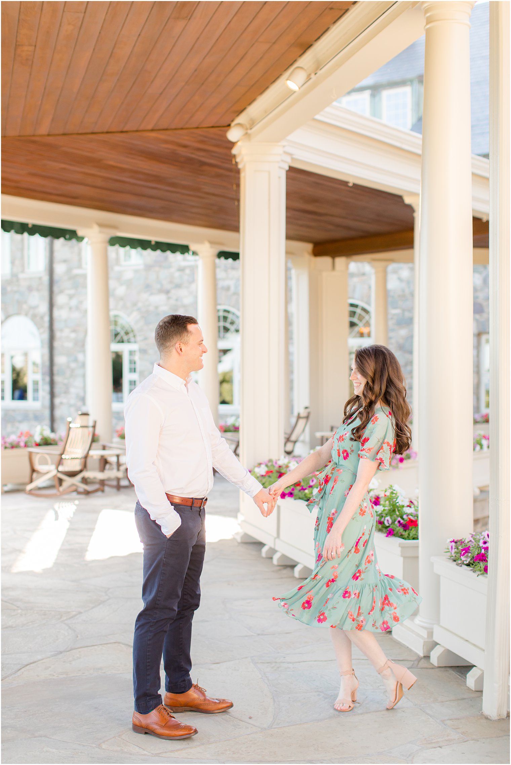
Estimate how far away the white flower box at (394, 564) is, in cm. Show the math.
Endpoints: (376, 532), (418, 591)
Real size: about 41.0 cm
Size in pixels = sqrt((418 - 376)^2 + (591 - 532)^2) = 72 px
Focal length: about 660 px
Distance = focal length * real size / size in pixels = 660 * 41.0 / 72 = 375.8 cm
